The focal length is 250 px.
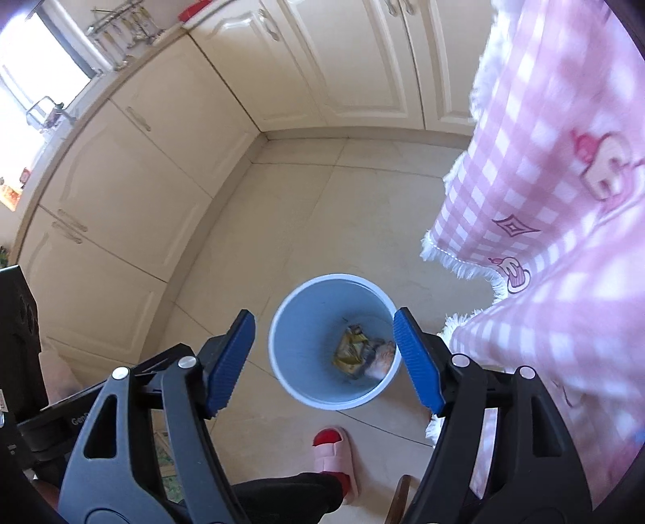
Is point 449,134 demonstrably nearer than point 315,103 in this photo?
Yes

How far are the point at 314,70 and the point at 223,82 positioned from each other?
472mm

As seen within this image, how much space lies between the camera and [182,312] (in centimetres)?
92.9

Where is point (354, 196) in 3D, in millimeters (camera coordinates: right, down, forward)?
(105, -185, 863)

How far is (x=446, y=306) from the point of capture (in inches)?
23.33

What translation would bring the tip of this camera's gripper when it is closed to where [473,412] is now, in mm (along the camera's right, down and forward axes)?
(38, 7, -83)

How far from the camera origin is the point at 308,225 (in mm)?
878

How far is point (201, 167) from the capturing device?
37.08 inches

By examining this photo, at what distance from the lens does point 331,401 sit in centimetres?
37.7

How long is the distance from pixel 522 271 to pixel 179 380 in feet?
0.767

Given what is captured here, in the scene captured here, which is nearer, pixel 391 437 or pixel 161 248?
pixel 391 437

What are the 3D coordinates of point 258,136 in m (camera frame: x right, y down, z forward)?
(-0.343, -0.582, 1.171)

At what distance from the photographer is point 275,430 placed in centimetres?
58.8

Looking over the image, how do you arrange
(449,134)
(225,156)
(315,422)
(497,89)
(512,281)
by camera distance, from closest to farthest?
(497,89)
(512,281)
(315,422)
(449,134)
(225,156)

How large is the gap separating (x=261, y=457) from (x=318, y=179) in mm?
1031

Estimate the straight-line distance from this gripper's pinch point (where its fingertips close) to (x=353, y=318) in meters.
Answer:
0.490

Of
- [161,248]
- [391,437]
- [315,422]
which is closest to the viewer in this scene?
[391,437]

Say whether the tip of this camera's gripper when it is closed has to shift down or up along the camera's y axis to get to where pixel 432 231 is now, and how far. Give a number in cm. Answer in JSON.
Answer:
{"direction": "up", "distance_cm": 5.5}

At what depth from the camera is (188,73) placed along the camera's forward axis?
71.9 cm

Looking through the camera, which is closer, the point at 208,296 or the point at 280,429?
the point at 280,429

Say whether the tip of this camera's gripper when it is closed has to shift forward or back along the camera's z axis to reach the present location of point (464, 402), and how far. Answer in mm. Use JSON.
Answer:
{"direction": "back", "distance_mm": 79}

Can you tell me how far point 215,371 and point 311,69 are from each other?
934 millimetres

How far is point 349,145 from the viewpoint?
993 mm

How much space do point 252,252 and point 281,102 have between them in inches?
25.57

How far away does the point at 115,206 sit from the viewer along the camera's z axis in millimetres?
650

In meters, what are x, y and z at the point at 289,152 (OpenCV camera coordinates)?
(-0.164, -0.456, 1.118)

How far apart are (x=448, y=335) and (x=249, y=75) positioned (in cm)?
109.6
